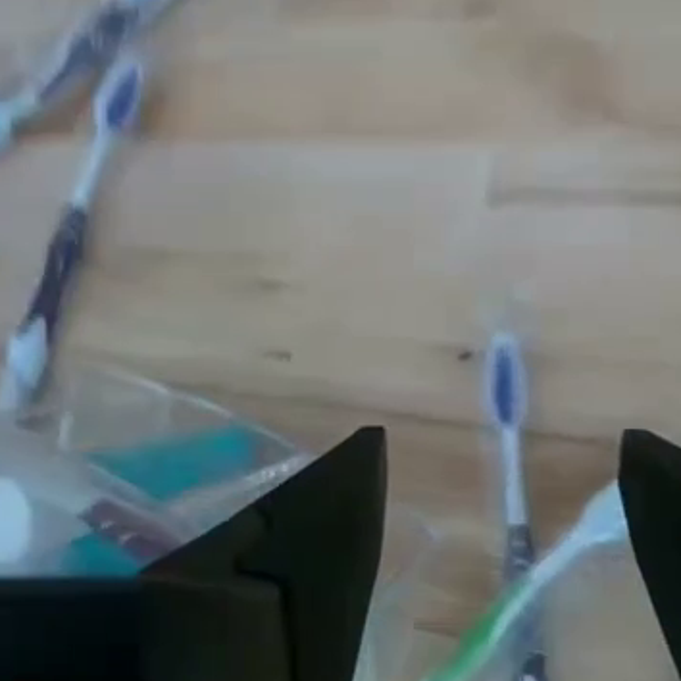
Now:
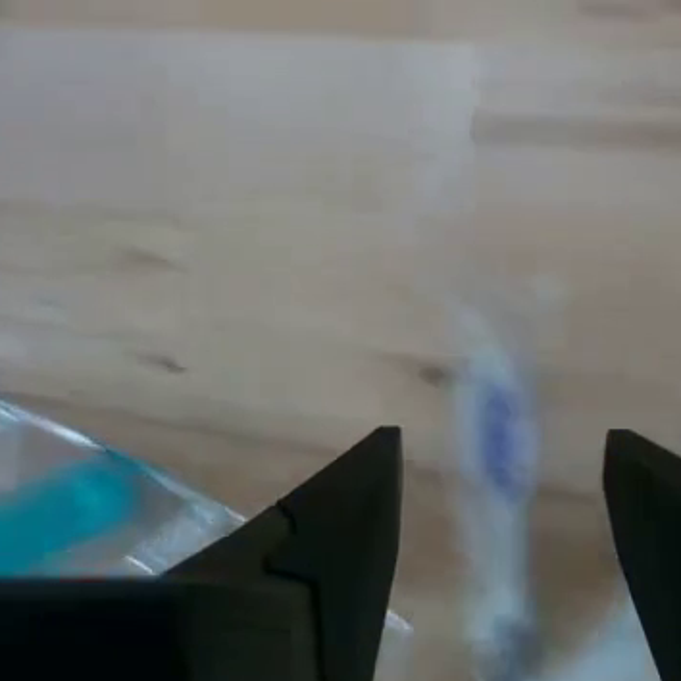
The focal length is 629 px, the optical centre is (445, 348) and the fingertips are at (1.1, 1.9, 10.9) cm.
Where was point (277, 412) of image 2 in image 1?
[355, 385]
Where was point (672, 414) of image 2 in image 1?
[622, 374]
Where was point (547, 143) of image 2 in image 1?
[534, 204]
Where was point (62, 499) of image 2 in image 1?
[203, 444]
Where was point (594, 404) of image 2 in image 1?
[571, 369]
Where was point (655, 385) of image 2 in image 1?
[609, 354]
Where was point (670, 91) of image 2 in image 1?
[613, 169]
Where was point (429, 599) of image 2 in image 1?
[461, 515]
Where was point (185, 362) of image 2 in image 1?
[294, 353]
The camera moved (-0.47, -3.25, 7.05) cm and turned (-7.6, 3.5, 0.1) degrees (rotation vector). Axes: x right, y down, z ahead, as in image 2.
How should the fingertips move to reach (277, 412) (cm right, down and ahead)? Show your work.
Same point in image 1: (355, 385)
Lens distortion: small
Corrected for the turn = (355, 385) rotated by (7.6, -3.5, -0.1) degrees = (315, 302)
Shift in y = 302 − 412 = -110 px
Pixels from centre = 302 − 348 = -46 px
Depth = (focal length × move down − pixels from centre × move ahead) ÷ shift = (629 × (-3.25) − (-46) × 7.05) ÷ (-110) = (-2044.25 − (-324.3)) ÷ (-110) = -1719.95 ÷ (-110) = 15.6 cm
Right of the camera = (x − centre x) × depth ÷ focal length = (277 − 445) × 15.6 ÷ 629 = -4.2 cm
Down from the camera = (y − centre y) × depth ÷ focal length = (412 − 348) × 15.6 ÷ 629 = 1.6 cm
From the fingertips = (right, down, depth) − fingertips = (-4.2, 1.6, 15.6) − (1.1, 1.9, 10.9) = (-5.3, -0.3, 4.7) cm
Is that point where the fingertips would close? no
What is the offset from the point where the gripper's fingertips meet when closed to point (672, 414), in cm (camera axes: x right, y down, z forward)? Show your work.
Same point in image 1: (622, 374)
Lens distortion: small
Corrected for the turn = (622, 374) rotated by (7.6, -3.5, -0.1) degrees = (582, 290)
Shift in y = 290 − 414 = -124 px
Pixels from centre = 290 − 348 = -58 px
Depth = (focal length × move down − pixels from centre × move ahead) ÷ shift = (629 × (-3.25) − (-58) × 7.05) ÷ (-124) = (-2044.25 − (-408.9)) ÷ (-124) = -1635.35 ÷ (-124) = 13.2 cm
Right of the camera = (x − centre x) × depth ÷ focal length = (672 − 445) × 13.2 ÷ 629 = 4.8 cm
Down from the camera = (y − centre y) × depth ÷ focal length = (414 − 348) × 13.2 ÷ 629 = 1.4 cm
From the fingertips = (right, down, depth) − fingertips = (4.8, 1.4, 13.2) − (1.1, 1.9, 10.9) = (3.7, -0.5, 2.3) cm
Is that point where the fingertips would close? no
